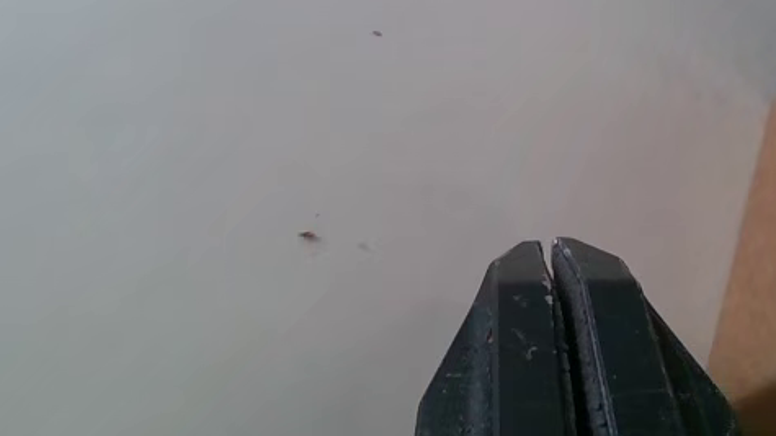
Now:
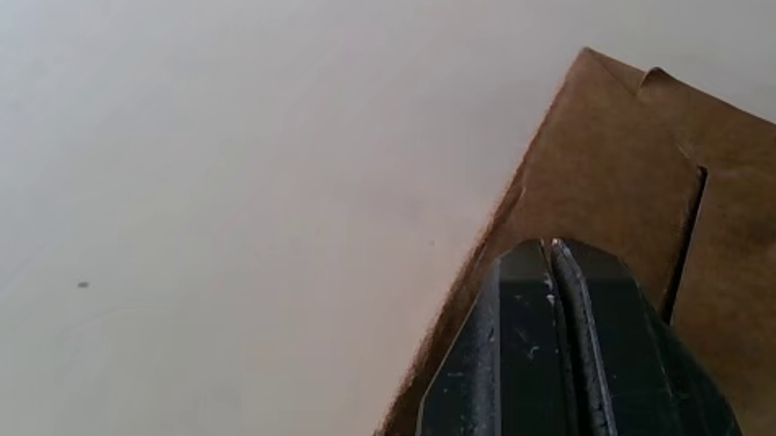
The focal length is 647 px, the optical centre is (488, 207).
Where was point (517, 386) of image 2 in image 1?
on the gripper
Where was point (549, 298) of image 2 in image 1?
on the gripper
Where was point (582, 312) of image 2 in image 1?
on the gripper
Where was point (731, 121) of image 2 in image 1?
moved
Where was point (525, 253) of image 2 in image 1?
on the gripper
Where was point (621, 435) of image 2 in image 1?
on the gripper
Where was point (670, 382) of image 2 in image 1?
on the gripper
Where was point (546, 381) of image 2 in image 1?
on the gripper
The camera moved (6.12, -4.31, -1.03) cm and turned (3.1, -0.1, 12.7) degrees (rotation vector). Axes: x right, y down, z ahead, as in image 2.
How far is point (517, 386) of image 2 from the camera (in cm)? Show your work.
Same point in image 1: it moves with the camera, so can't triangulate
Depth ≈ 6.2 cm
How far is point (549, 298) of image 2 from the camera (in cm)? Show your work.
Same point in image 1: it moves with the camera, so can't triangulate
Depth ≈ 7.4 cm
